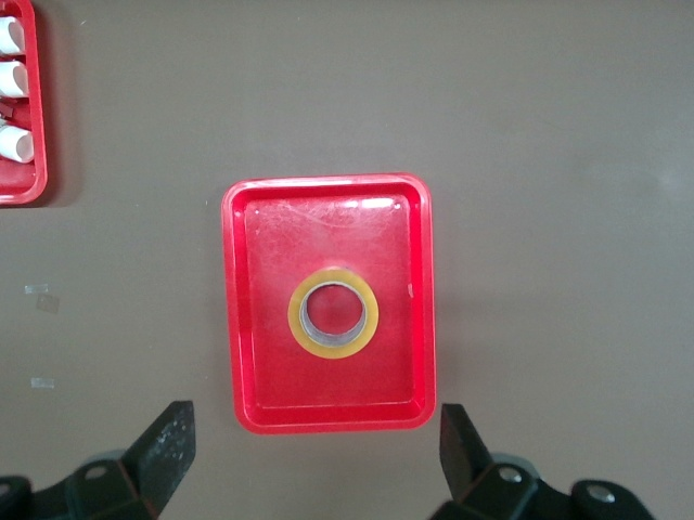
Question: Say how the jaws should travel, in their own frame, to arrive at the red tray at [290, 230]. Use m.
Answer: 0.065 m to the left, 0.055 m up, 0.410 m forward

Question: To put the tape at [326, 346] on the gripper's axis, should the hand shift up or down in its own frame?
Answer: down

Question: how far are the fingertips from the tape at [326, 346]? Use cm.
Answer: 36.3 cm

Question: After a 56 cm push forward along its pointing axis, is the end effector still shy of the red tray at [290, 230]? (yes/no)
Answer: no

